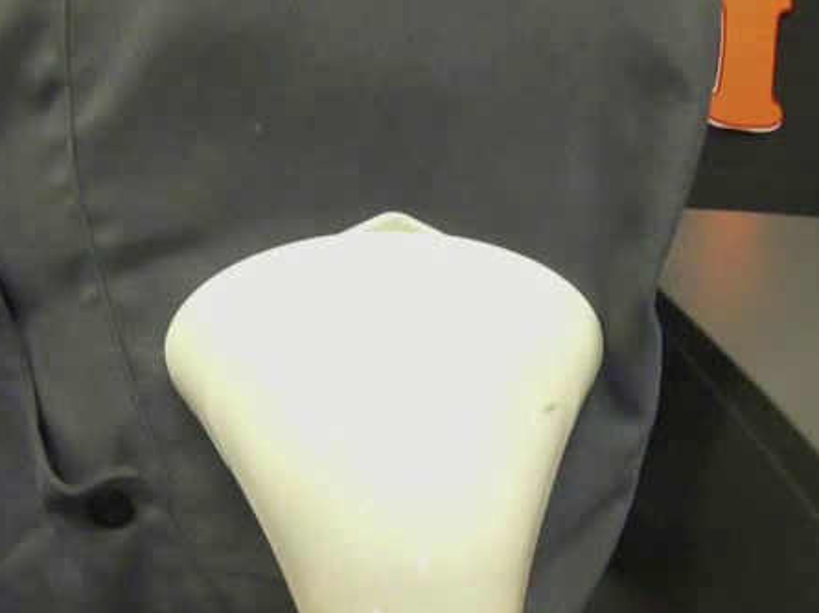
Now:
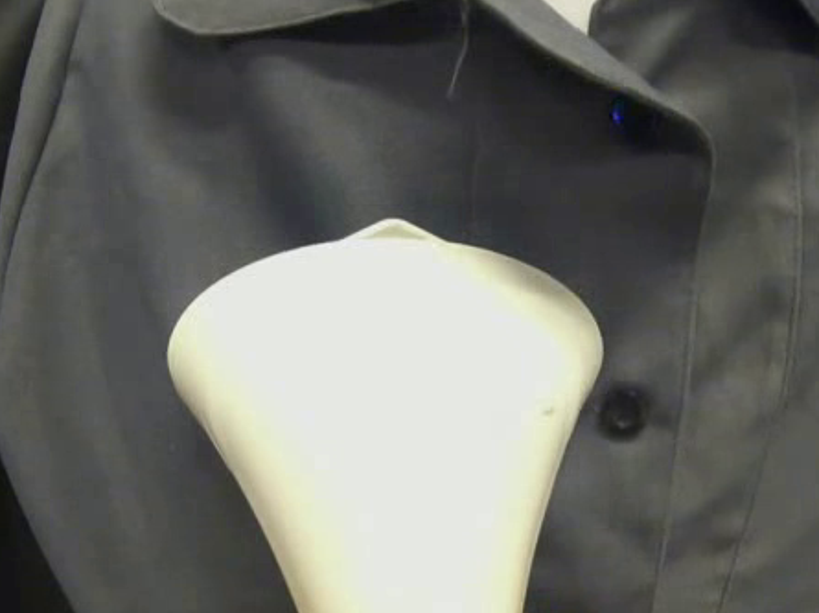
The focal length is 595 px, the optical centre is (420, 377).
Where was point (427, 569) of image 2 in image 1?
moved
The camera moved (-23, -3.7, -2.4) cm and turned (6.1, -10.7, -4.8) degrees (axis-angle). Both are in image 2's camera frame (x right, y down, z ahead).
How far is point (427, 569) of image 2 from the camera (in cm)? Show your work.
In image 1: it moved, so can't triangulate
Depth: about 10.4 cm
